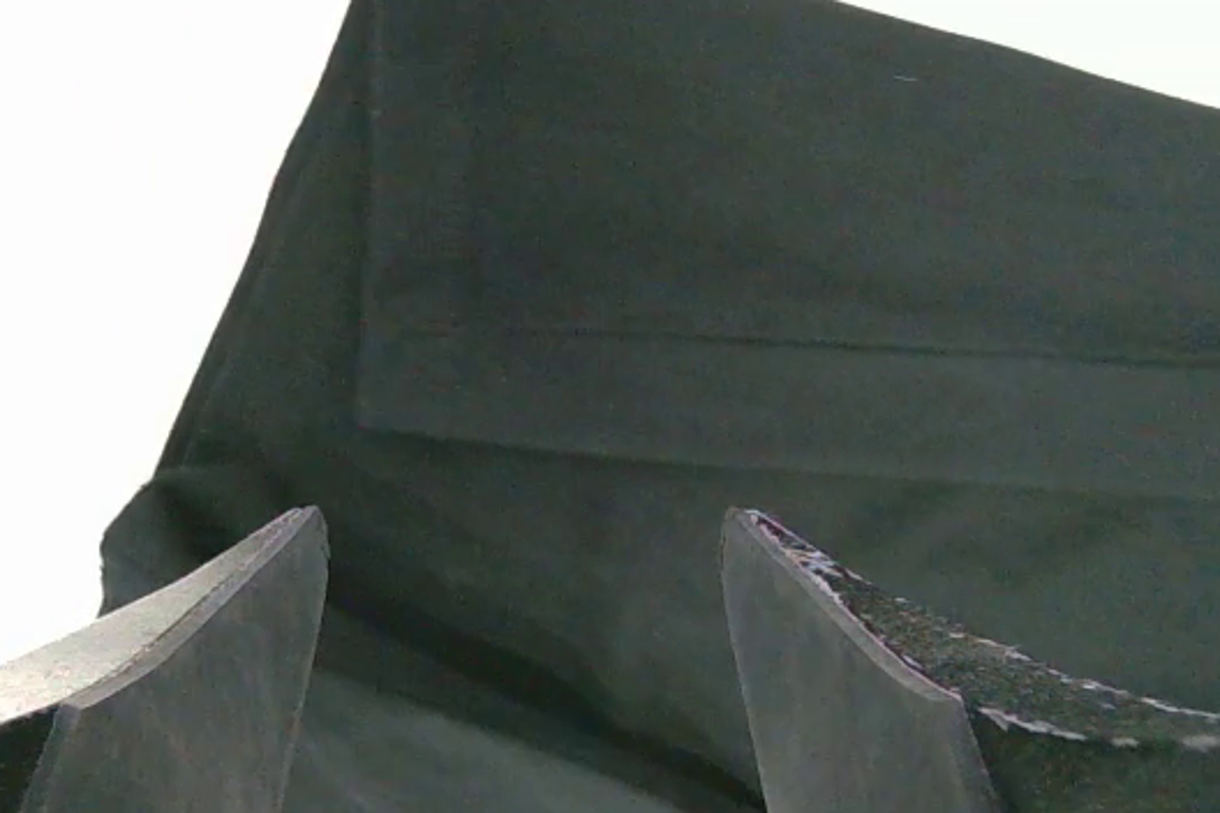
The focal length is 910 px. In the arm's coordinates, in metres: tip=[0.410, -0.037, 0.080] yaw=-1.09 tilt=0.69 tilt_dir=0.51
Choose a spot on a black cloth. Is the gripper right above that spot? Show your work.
Black cloth: at (645, 239)
Spot straight below the gripper: (528, 448)
Gap right in the picture ≈ 0.026 m
Gap up in the picture ≈ 0.047 m
Picture right, in the arm's axes = (cos(yaw), sin(yaw)) = (cos(-1.09), sin(-1.09)) = (0.462, -0.887)
Picture up, in the arm's axes = (-sin(yaw), cos(yaw)) = (0.887, 0.462)
Move = gap right × picture right + gap up × picture up = 0.026 × (0.462, -0.887) + 0.047 × (0.887, 0.462) = (0.054, -0.001) m
Goal = tip + move = (0.410, -0.037) + (0.054, -0.001) = (0.464, -0.038) m
Length of the move = √(0.054² + (-0.001)²) = 0.054 m
Lined up (within 0.02 m)? 0.054 ≥ 0.02, so no
